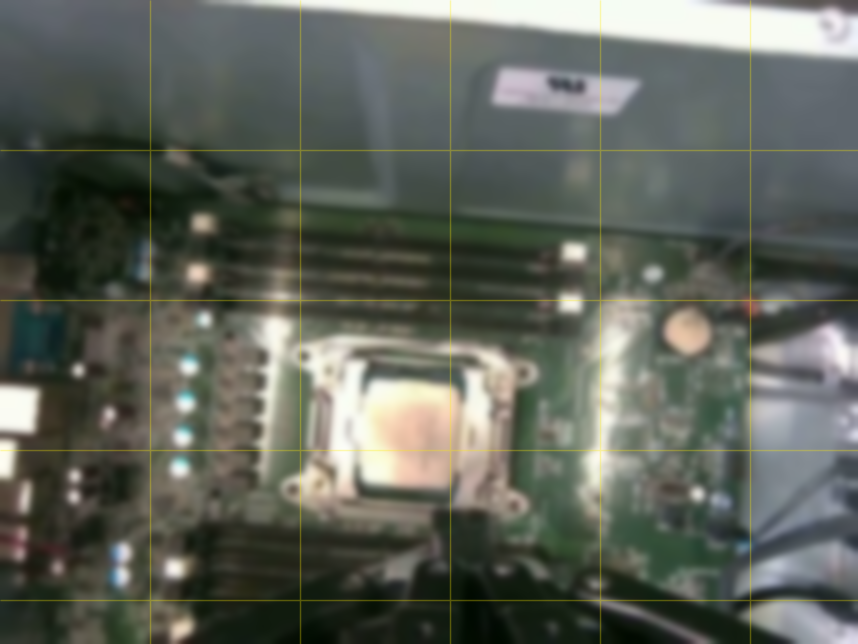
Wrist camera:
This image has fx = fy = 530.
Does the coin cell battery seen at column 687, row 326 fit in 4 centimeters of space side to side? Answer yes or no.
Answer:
yes
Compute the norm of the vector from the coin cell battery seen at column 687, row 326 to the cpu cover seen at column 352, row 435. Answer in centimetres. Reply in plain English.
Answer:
As the crow flies, the coin cell battery seen at column 687, row 326 to the cpu cover seen at column 352, row 435 is 14.6 centimeters.
